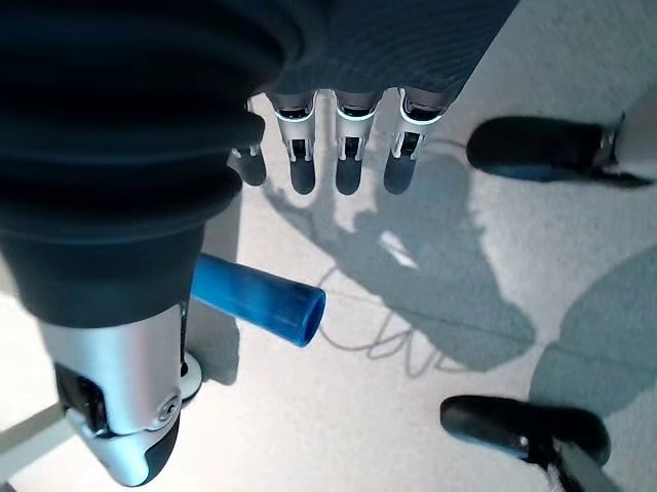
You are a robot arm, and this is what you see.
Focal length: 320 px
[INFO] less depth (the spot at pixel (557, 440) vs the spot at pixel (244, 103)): The spot at pixel (244, 103)
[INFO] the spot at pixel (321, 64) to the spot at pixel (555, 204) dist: 44.8 centimeters
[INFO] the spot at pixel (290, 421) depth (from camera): 56.2 centimeters
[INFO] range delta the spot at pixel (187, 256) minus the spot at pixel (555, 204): -32.3 centimeters
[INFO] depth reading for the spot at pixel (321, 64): 7.4 centimeters
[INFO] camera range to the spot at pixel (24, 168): 4.5 centimeters
